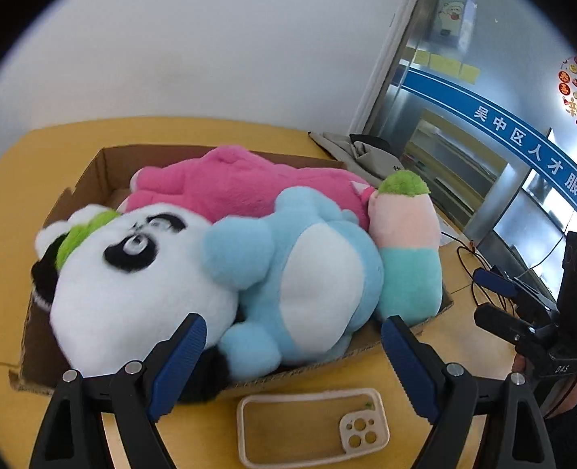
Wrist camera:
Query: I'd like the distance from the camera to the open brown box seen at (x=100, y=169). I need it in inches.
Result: 11.4 inches
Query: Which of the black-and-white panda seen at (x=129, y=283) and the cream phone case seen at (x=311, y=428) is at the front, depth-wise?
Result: The black-and-white panda
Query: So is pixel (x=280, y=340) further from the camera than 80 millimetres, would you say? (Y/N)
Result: Y
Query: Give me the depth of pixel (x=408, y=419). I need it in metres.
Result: 0.208 metres
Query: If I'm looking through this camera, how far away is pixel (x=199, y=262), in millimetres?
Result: 141 millimetres
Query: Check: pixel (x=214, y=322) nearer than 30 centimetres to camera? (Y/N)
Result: Y
